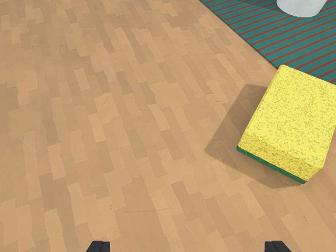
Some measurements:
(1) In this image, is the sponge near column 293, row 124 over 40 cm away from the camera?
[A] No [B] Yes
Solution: [A]
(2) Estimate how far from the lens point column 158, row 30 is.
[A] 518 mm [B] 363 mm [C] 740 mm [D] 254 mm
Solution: [B]
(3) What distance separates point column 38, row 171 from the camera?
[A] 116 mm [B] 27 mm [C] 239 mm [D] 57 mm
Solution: [C]
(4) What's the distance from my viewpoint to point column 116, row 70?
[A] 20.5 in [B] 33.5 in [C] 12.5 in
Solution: [C]
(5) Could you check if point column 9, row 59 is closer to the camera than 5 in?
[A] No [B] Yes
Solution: [A]
